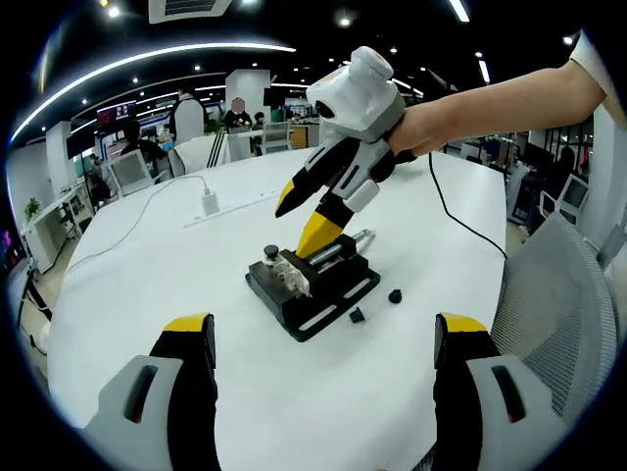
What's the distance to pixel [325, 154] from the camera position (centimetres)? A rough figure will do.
Around 22 centimetres.
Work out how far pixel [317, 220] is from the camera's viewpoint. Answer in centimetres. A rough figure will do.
Around 20 centimetres.
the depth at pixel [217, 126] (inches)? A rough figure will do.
Around 113 inches.
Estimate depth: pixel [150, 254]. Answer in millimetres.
Around 324 millimetres.
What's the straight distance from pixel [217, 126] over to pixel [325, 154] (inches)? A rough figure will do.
Around 141 inches.
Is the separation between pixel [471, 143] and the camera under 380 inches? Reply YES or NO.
YES.
